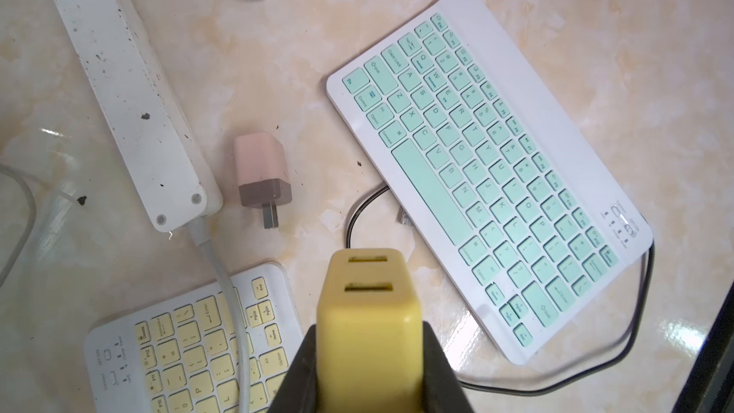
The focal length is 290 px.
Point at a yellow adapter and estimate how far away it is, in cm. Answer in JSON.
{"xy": [369, 288], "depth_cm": 7.4}
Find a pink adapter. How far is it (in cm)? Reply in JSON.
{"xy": [260, 159], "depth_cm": 18.8}
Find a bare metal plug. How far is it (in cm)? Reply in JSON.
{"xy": [404, 217], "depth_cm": 22.7}
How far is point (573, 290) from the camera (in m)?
0.218
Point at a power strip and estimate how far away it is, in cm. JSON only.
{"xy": [128, 80], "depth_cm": 20.5}
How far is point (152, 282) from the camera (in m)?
0.216
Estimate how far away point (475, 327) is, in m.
0.220
